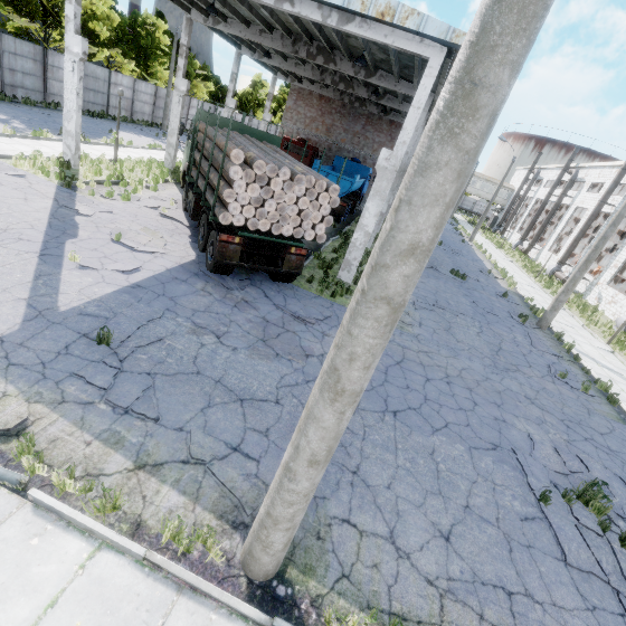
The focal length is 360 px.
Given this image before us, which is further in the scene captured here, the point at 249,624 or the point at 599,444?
the point at 599,444

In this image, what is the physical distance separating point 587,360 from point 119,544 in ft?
59.4

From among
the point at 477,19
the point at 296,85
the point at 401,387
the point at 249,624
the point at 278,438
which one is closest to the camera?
the point at 477,19

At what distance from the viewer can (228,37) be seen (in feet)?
72.4

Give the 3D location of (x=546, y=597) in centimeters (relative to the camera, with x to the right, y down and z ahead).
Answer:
(328, 401, 506)

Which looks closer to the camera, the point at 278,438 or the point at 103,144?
the point at 278,438

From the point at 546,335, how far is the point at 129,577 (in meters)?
18.3

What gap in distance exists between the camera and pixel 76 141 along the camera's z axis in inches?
590

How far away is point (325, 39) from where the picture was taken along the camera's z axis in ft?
52.4

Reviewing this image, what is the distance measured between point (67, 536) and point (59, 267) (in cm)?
652

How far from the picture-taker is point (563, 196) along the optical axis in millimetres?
40131

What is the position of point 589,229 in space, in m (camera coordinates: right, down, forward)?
(27.18, -8.17, 35.45)

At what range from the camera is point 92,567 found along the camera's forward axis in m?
3.65

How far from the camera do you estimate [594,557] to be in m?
5.94

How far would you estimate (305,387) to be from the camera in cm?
742

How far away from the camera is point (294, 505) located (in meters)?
3.45

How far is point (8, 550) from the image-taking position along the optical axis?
3540mm

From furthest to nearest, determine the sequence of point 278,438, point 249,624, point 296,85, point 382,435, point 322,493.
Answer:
point 296,85 > point 382,435 > point 278,438 > point 322,493 > point 249,624

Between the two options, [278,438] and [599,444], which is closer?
[278,438]

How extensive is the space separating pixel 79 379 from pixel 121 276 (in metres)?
3.87

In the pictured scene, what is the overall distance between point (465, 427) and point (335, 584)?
495cm

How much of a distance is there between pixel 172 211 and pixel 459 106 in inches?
561

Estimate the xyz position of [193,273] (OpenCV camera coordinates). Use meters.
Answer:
(-3.45, -1.14, 10.34)
